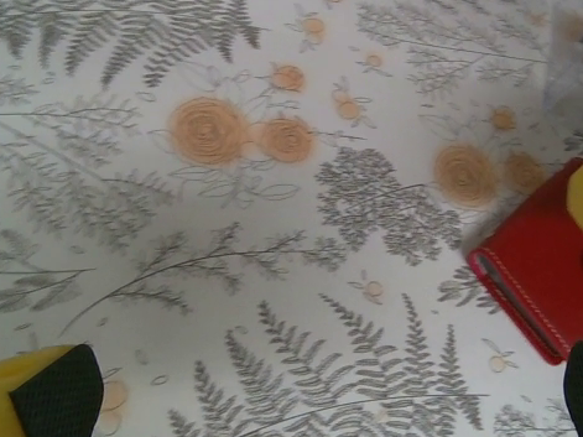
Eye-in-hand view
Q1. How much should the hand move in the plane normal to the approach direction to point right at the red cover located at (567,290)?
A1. right 12.4 centimetres, then down 8.3 centimetres

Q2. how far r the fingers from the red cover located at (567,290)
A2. 19.9 centimetres

